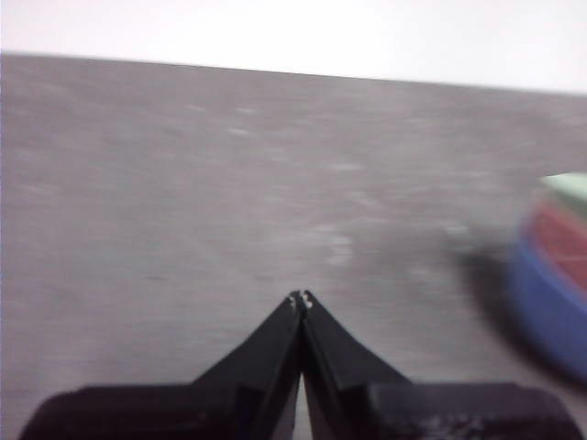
Prompt: How far left or right should I steer the arm to line up with the green bowl seen at 570,192? Reply in plain English.
Response: Best guess: 17.8 cm to the right.

Prompt: What lateral offset do the fingertips have to make up to be aligned with the red bowl seen at 566,240? Reply in plain English.
Response: About 15.8 cm to the right, I think.

Prompt: How far forward until the jaws are level with the red bowl seen at 566,240? Reply in plain English.
Response: Roughly 11.5 cm ahead of the tips.

Prompt: How far must the jaws travel forward to reach the level of the green bowl seen at 570,192? Reply in plain English.
Response: I'd say 15.0 cm.

